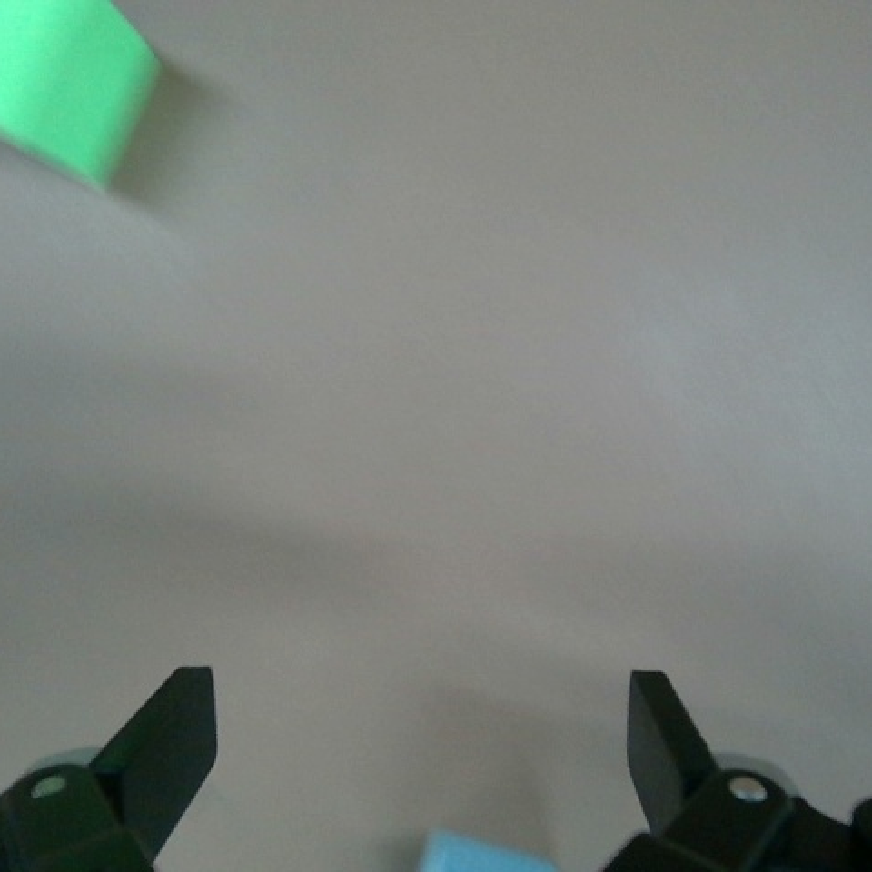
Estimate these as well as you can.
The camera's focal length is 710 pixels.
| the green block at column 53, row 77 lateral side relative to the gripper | Left. |
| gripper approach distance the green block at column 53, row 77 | 0.099 m. |
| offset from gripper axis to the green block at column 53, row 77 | Left 0.135 m, up 0.184 m. |
